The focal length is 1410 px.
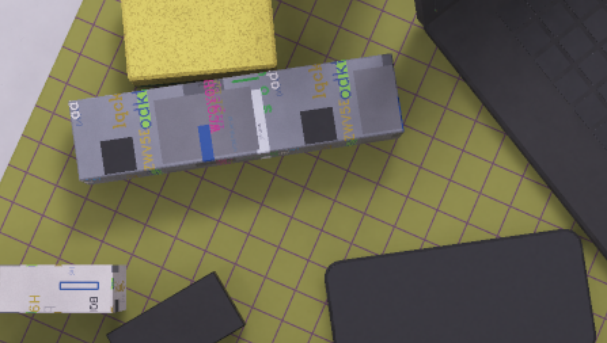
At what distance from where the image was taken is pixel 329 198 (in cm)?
87.7

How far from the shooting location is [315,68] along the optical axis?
84.0cm

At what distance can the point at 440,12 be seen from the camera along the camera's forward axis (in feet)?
2.856

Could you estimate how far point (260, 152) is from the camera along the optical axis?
2.744 feet

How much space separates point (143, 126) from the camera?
32.93 inches

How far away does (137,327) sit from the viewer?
33.32 inches

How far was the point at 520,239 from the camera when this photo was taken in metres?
0.868

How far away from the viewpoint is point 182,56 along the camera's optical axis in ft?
2.780

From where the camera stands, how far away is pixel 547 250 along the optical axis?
0.868m

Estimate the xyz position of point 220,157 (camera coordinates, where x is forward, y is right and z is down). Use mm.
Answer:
(836, -49, -8)
